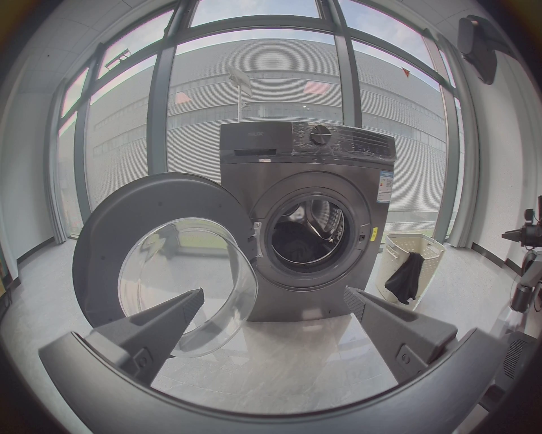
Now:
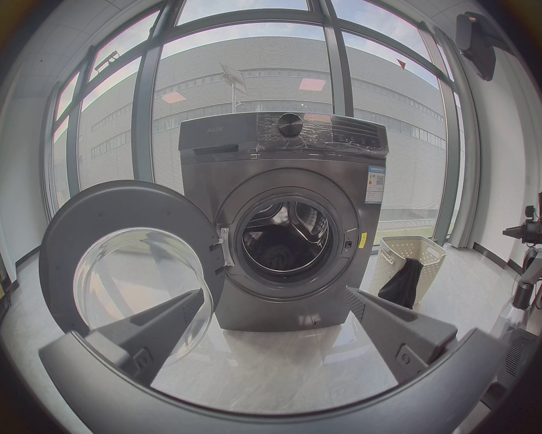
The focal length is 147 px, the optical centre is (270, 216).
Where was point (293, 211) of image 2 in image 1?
[309, 210]
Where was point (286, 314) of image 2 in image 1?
[305, 303]
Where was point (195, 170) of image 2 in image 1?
[233, 169]
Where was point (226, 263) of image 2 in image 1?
[258, 254]
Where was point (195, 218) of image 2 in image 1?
[239, 212]
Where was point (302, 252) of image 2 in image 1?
[316, 247]
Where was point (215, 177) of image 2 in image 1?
[253, 176]
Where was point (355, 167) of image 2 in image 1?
[370, 171]
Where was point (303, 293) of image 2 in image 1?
[322, 282]
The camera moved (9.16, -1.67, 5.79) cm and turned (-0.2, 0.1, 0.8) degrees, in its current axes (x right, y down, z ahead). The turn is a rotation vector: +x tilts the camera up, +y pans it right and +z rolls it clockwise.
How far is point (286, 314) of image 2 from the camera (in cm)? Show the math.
Same point in image 1: (305, 303)
Lens distortion: too large to triangulate
Depth by eye: about 52.0 cm
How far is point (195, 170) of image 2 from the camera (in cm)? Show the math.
Same point in image 1: (233, 169)
Lens distortion: too large to triangulate
Depth by eye: about 35.9 cm
